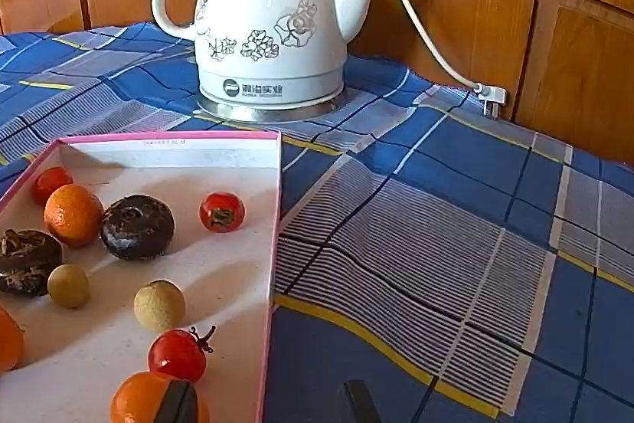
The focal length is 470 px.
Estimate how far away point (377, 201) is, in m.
0.324
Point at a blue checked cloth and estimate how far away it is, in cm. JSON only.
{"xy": [563, 325], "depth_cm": 24.3}
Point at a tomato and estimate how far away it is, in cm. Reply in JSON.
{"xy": [180, 352], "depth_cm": 19.8}
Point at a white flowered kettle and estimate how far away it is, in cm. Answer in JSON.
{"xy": [273, 27], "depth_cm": 36.7}
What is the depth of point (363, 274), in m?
0.264
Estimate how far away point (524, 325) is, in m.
0.242
